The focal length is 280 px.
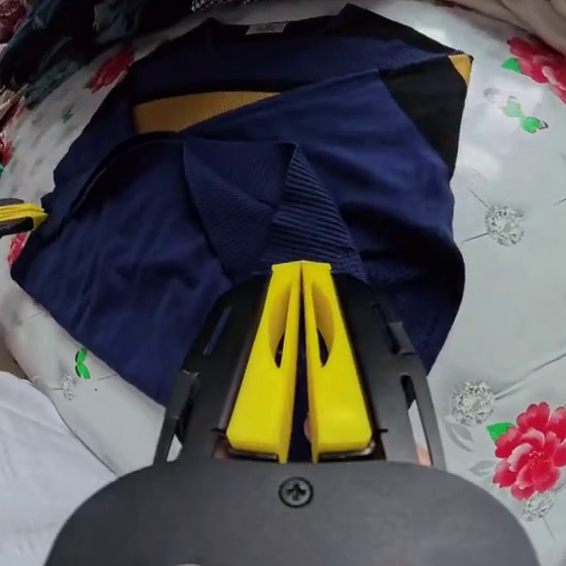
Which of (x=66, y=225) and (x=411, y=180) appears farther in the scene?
(x=66, y=225)

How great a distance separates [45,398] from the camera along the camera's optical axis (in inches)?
11.39

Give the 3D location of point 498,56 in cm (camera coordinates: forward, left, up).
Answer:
(20.8, -25.7, 26.7)

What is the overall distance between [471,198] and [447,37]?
23.5 cm

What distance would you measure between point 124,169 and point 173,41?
0.30m

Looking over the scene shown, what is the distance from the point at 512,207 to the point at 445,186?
0.213 feet

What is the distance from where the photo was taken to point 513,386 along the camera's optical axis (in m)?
0.16

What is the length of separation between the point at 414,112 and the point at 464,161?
0.214ft

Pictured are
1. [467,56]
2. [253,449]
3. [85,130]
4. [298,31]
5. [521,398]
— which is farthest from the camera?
[85,130]

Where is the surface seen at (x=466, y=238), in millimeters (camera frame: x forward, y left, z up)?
(194, -144, 34)

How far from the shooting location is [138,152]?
0.980ft

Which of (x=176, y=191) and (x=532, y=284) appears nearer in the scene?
(x=532, y=284)

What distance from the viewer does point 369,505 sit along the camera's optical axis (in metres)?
0.04

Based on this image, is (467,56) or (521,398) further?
(467,56)

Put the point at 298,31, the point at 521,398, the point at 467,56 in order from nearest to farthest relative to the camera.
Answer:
the point at 521,398, the point at 467,56, the point at 298,31

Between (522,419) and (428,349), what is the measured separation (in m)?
0.10

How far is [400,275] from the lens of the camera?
197 mm

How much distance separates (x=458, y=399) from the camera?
17.5cm

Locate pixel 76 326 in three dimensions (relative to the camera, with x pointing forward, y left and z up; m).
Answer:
(0.286, 0.247, -0.054)

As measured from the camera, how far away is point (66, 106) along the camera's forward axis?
474mm

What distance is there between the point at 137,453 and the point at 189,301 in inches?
6.48

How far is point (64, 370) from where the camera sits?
0.28 m

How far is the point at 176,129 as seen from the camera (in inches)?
11.94
